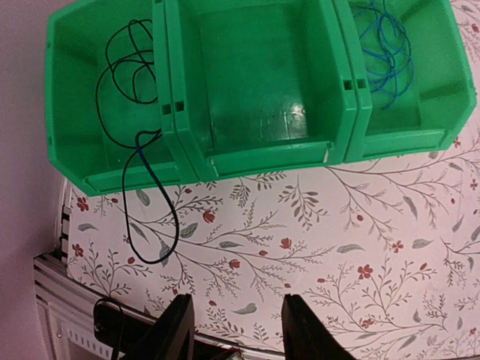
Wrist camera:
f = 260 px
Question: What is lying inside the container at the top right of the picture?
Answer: A tangled blue cord

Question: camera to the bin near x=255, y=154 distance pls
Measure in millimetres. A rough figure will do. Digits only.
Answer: 195

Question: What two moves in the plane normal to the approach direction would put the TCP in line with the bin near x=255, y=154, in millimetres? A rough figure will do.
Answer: 13 right / 19 up

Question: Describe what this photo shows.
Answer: Plastic containers stand side by side on a pale surface with a floral pattern, seen from above. Some hold thin cords, and a dark loop of cord hangs over the front edge of one. Dark gripper fingers reach in from the bottom of the view.

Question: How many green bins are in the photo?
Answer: There are three green bins.

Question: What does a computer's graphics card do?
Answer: It produces the images that are shown on the screen.

